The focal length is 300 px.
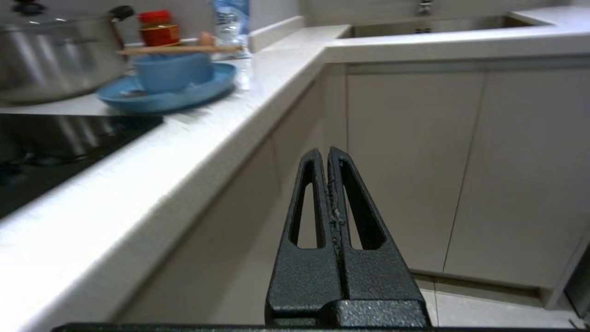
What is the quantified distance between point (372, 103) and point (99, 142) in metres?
0.631

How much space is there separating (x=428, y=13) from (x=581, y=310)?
3.468 ft

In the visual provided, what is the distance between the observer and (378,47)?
2.263 ft

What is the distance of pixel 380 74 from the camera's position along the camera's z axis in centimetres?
73.2

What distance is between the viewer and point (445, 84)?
69.8 centimetres

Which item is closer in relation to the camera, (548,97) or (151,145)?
(151,145)

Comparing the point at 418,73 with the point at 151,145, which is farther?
the point at 418,73

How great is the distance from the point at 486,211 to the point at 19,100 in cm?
109.7

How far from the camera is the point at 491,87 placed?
2.205 ft

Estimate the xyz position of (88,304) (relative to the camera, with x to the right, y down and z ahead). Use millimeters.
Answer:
(-125, 81, 181)

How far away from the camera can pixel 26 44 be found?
46.5 centimetres

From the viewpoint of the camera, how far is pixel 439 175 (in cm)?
82.7

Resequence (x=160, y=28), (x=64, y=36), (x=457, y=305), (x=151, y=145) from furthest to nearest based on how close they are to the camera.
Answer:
1. (x=457, y=305)
2. (x=160, y=28)
3. (x=64, y=36)
4. (x=151, y=145)

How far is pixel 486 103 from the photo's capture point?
2.278 ft

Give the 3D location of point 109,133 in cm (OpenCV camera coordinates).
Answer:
(-21.6, -4.4, 34.7)

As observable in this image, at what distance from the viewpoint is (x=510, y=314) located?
3.136 ft

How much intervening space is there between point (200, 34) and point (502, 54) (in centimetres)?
69.0

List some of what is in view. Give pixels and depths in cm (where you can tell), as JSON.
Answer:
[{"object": "wooden chopsticks", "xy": [179, 49]}, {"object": "blue bowl", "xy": [172, 71], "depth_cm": 39.6}]
